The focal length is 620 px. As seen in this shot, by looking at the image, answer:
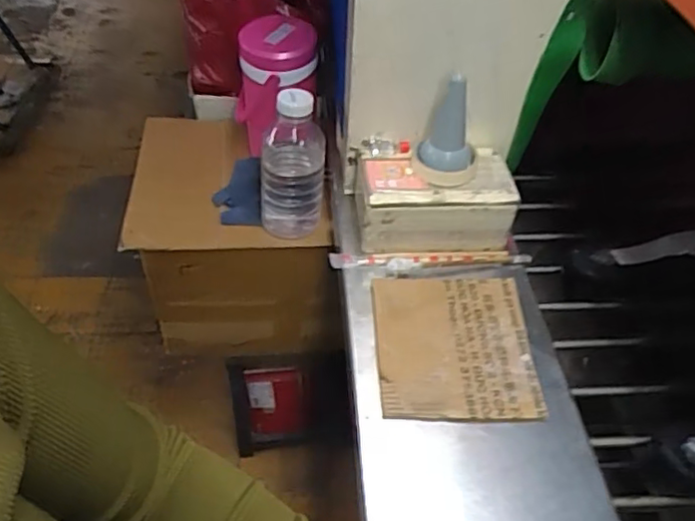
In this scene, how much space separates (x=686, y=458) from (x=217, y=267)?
2.190 feet

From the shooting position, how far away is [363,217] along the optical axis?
2.600ft

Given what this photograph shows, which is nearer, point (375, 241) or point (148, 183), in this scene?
point (375, 241)

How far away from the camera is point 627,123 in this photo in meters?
1.068

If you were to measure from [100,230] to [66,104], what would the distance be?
90.0 cm

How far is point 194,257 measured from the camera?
3.147ft

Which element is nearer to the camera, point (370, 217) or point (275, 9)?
point (370, 217)

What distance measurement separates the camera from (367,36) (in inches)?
30.74

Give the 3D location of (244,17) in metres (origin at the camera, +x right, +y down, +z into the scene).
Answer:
(-0.174, -0.411, 1.030)

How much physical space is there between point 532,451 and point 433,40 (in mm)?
492

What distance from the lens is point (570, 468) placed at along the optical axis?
639mm

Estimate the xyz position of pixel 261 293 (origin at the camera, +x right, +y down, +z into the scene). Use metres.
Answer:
(-0.144, 0.056, 1.038)

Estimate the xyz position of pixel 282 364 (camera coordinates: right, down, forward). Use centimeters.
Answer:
(-13.3, 21.2, 127.4)

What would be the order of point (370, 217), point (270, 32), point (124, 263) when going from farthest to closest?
point (124, 263)
point (270, 32)
point (370, 217)

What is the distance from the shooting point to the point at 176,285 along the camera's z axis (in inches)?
40.00

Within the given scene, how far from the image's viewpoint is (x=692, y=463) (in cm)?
65.9

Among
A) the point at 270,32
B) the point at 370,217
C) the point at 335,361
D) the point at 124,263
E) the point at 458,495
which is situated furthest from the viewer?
the point at 124,263

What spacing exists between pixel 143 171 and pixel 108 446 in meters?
0.797

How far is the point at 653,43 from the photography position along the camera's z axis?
69.5cm

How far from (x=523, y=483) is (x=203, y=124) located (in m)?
0.843

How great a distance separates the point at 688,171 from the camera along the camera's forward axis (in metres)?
1.070

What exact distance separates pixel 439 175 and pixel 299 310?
1.271ft

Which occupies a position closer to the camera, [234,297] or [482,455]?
[482,455]
